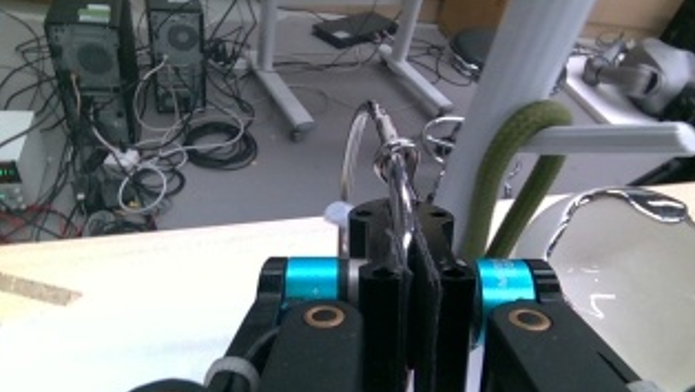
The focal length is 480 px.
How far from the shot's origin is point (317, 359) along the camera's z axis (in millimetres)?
61

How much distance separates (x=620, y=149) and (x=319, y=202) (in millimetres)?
1285

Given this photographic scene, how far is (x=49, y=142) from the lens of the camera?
133.9 centimetres

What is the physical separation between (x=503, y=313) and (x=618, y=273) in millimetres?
289

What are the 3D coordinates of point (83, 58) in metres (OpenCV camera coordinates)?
(-0.669, -0.346, 1.229)

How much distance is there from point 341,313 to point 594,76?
2.591 metres

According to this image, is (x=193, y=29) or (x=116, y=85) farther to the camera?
(x=193, y=29)

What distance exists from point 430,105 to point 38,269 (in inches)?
66.06

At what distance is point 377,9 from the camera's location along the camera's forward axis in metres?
2.340

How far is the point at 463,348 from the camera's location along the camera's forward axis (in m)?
0.081

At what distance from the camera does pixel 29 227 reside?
1.144 m

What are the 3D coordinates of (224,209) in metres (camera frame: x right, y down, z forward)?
(-0.331, 0.037, 1.298)

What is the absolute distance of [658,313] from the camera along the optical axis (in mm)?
299

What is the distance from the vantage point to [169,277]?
0.331 metres

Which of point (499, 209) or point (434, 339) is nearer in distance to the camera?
point (434, 339)

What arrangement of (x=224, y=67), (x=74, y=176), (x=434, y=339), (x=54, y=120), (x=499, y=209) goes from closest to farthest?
(x=434, y=339)
(x=499, y=209)
(x=74, y=176)
(x=54, y=120)
(x=224, y=67)

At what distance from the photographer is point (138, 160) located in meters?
1.329
